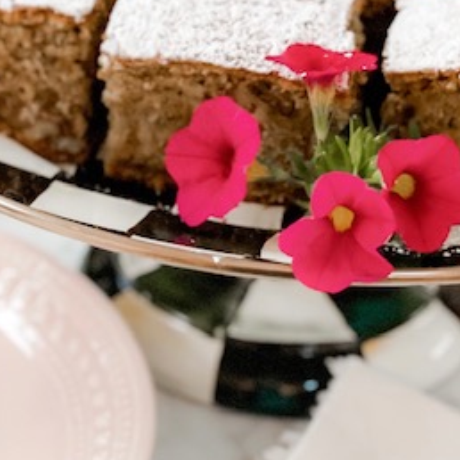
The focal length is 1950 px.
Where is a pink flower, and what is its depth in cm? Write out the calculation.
Location: (213, 159)
Edges: (191, 225), (230, 98)
Apparent size = sqrt((230 - 191)^2 + (225 - 98)^2) = 133 px
Real size: about 4.6 cm
Distance = focal length * real size / apparent size = 1950 * 4.6 / 133 = 67.4 cm
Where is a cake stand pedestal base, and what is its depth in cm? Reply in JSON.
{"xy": [280, 330], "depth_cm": 76.7}
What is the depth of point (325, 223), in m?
0.648
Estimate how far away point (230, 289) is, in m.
0.774
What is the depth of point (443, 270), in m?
0.654
